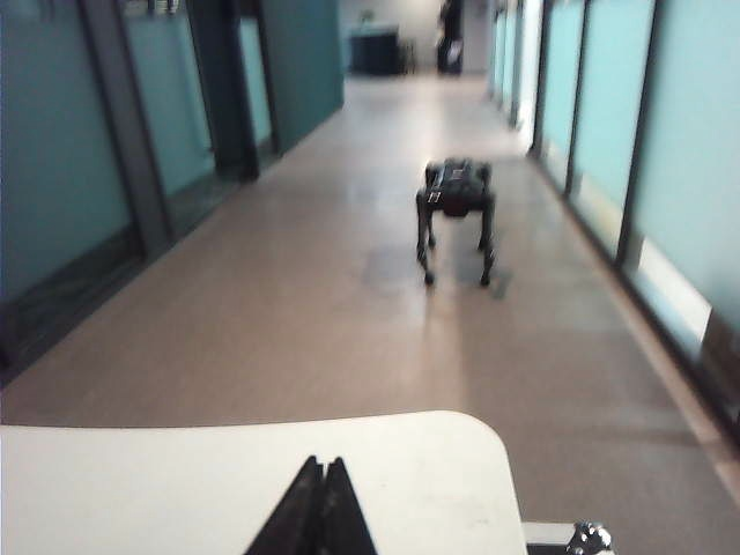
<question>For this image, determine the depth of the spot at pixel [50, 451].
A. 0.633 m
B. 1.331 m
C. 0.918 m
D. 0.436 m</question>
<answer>D</answer>
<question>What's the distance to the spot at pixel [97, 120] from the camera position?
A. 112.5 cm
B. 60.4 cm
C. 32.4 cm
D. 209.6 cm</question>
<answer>D</answer>
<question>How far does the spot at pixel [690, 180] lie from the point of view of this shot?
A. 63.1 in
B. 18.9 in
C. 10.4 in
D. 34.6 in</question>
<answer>A</answer>
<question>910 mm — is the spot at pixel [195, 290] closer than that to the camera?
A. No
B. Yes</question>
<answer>A</answer>
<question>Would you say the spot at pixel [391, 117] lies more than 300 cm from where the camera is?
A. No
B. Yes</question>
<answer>B</answer>
